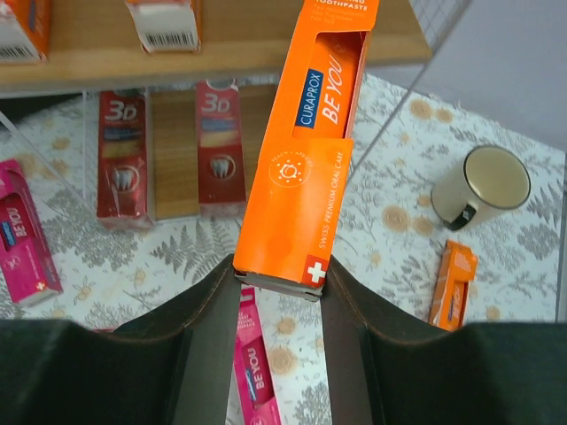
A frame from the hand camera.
Tell me the distance between the surface at [18, 241] and the surface at [454, 77].
=> ~25.2 inches
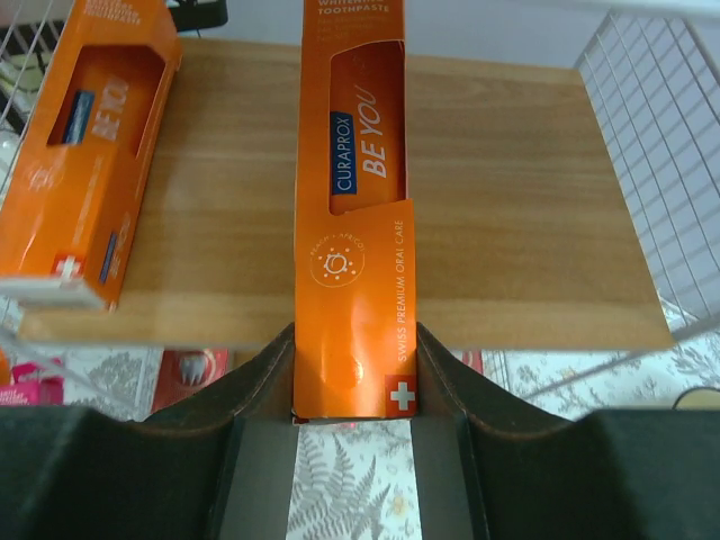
Tell me the distance between the surface at [595, 296] and the surface at [234, 475].
=> ~7.9 inches
